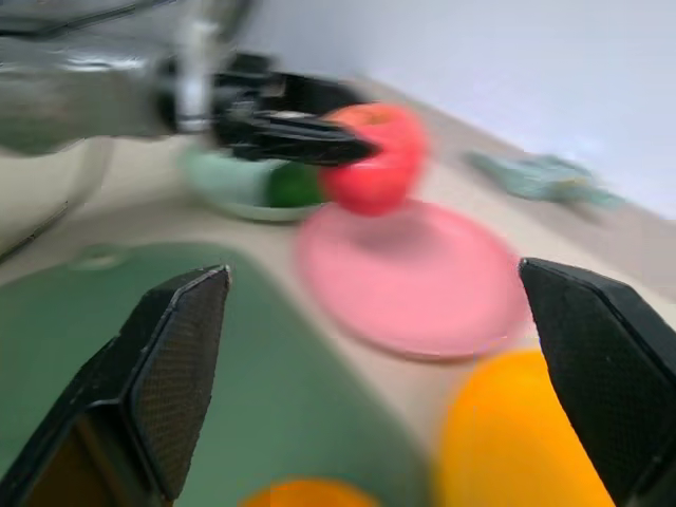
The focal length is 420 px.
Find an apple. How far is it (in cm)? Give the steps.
Location: (374, 185)
Edges: (366, 214), (381, 103)
Size in the image = √((381 − 366)² + (214 − 103)²) = 112 px
True size ≈ 7.8 cm
Depth = focal length × true size / size in the image = 420 × 7.8 / 112 = 29.2 cm
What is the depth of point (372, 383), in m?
0.264
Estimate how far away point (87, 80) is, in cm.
23.5
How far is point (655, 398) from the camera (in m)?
0.061
